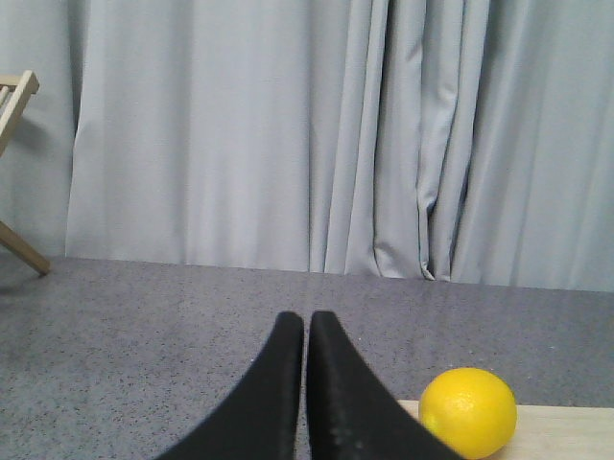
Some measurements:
Q1. How far must the fingertips go to be at the lemon?
A) 0.068 meters B) 0.592 meters C) 0.289 meters D) 0.141 meters
A1. C) 0.289 meters

